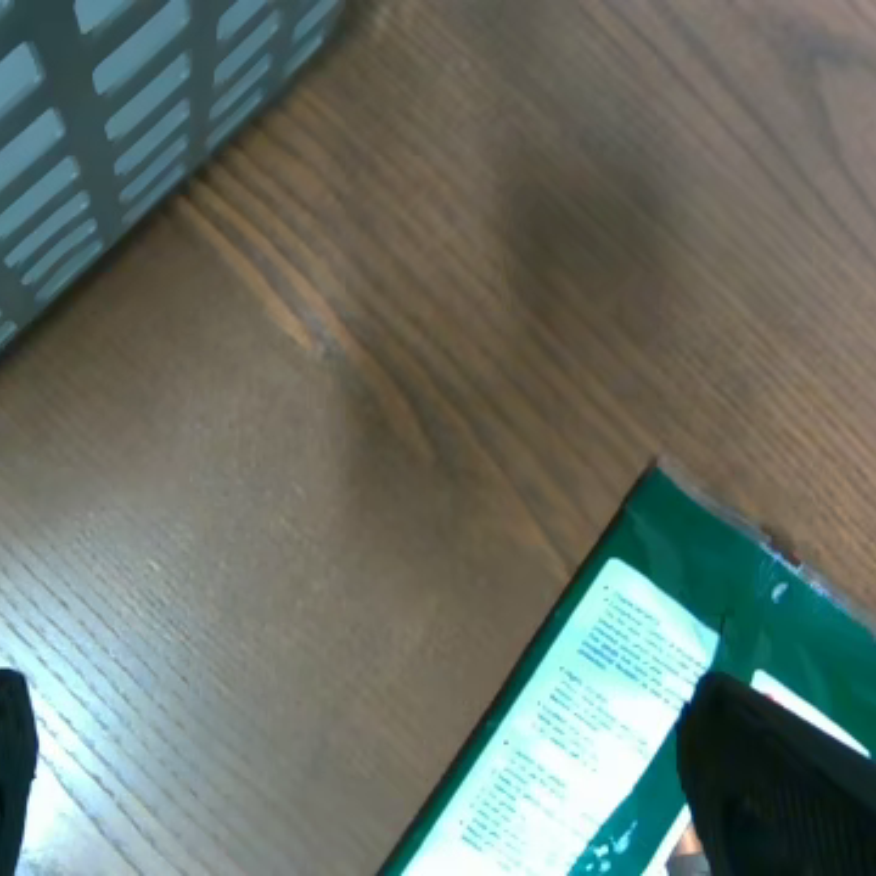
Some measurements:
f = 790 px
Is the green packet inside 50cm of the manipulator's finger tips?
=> Yes.
